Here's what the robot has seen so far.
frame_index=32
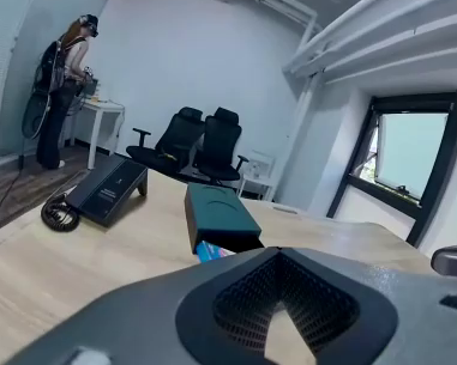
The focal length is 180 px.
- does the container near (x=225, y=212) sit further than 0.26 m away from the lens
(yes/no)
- yes
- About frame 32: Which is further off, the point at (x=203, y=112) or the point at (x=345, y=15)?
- the point at (x=203, y=112)
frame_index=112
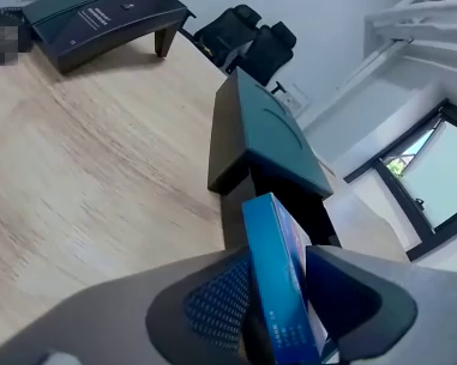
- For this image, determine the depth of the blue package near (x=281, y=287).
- around 0.08 m
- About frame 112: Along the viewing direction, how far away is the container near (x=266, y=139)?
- around 0.19 m
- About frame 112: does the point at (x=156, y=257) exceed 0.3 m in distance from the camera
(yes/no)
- no
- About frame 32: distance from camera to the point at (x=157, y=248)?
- around 0.39 m
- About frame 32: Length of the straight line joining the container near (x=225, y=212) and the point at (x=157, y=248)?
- around 0.18 m
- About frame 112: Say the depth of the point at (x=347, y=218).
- around 0.40 m
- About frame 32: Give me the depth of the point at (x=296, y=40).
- around 2.09 m
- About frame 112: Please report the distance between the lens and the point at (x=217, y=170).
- around 0.19 m
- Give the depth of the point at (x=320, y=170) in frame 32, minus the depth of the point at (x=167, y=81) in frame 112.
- 1.37 m
